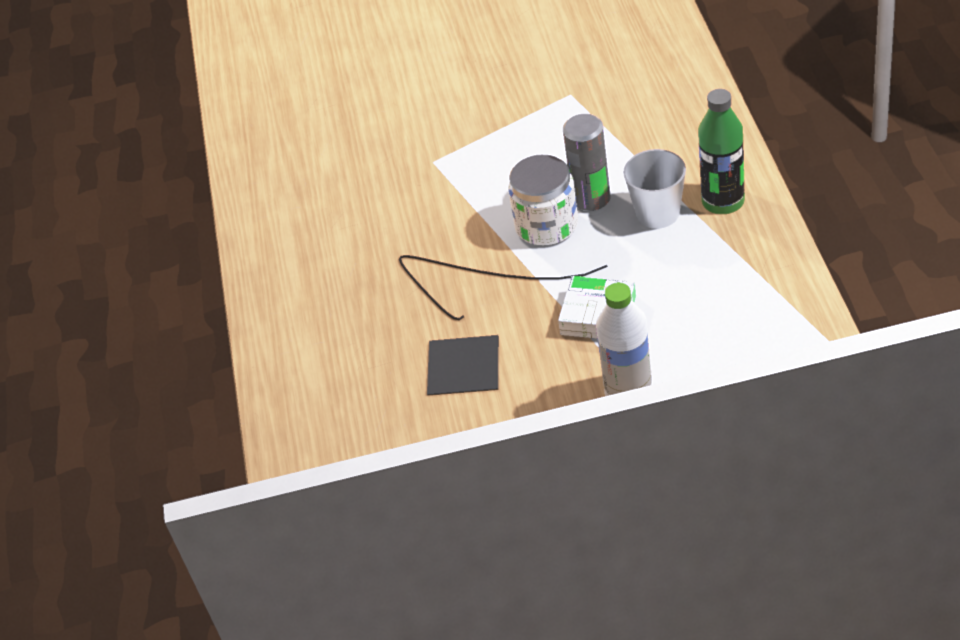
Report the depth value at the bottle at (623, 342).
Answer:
Around 1.87 m.
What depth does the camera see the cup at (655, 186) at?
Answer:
Around 2.17 m.
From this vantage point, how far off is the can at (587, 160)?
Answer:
Around 2.12 m.
